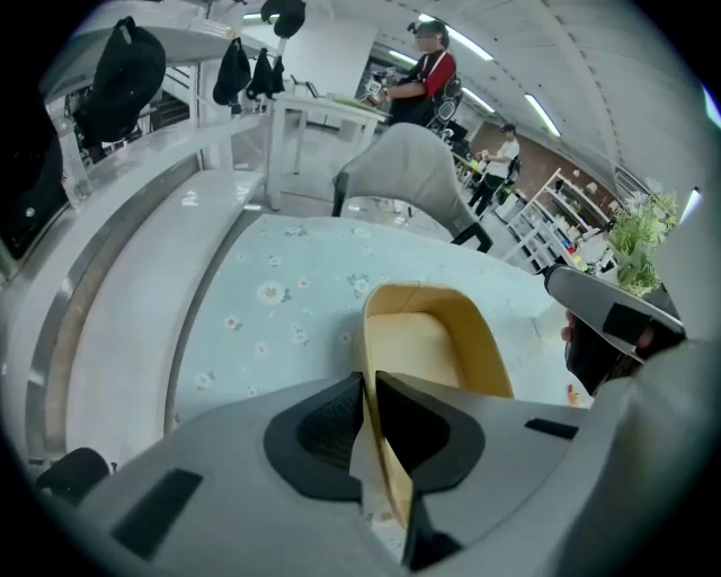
Is the distance from the camera to pixel column 299, row 148 greater than the distance to pixel column 448, row 278? (yes/no)
Answer: yes
Need the closer of pixel column 269, row 320 and pixel column 430, row 157 to the camera.
Answer: pixel column 269, row 320
How much is the distance from pixel column 299, row 148 to pixel column 269, row 320?
Answer: 73.6 inches
Which is closer to the camera if you compare pixel column 331, row 232 and pixel column 242, row 327?
Answer: pixel column 242, row 327
what is distance of pixel column 311, row 229 to the camera
Answer: 7.2 inches
Calculate the distance from pixel column 311, row 229 to pixel column 331, row 232.
Answer: 0.9 inches
Could you work out the distance between pixel column 430, row 157 and pixel column 448, row 278?
Answer: 21.4 inches
